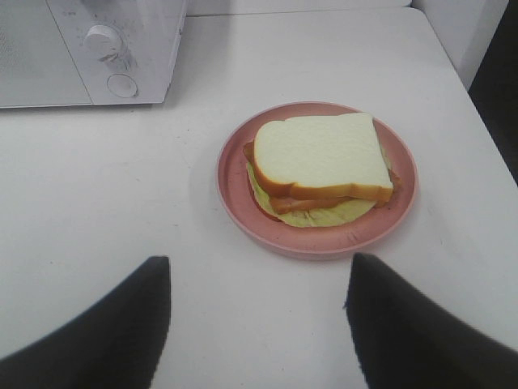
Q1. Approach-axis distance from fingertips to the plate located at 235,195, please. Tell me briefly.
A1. Looks like 30.0 cm.

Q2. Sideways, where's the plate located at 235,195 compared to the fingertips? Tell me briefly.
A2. That's 1.9 cm to the left.

